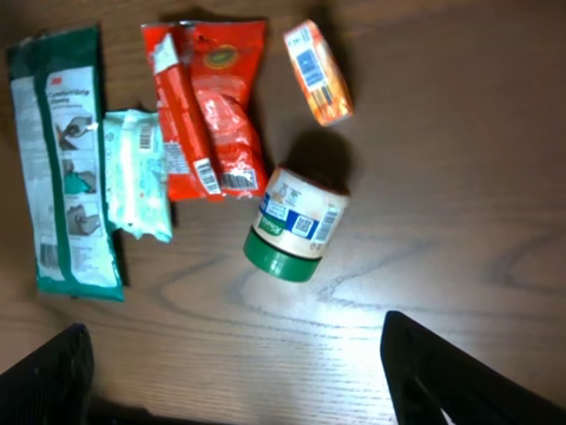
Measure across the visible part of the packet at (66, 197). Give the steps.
Physical size ≈ 29.8 cm
Edge pixels: (51, 34), (76, 295)
Size in the image = √((76 − 51)² + (295 − 34)²) = 262 px
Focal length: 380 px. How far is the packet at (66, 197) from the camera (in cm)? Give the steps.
Depth = focal length × physical size ÷ size in the image = 380 × 29.8 ÷ 262 = 43.2 cm
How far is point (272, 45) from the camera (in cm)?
34.0
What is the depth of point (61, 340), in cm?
7.9
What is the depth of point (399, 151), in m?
0.319
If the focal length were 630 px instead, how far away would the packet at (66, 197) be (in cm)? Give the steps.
Depth = focal length × physical size ÷ size in the image = 630 × 29.8 ÷ 262 = 71.7 cm
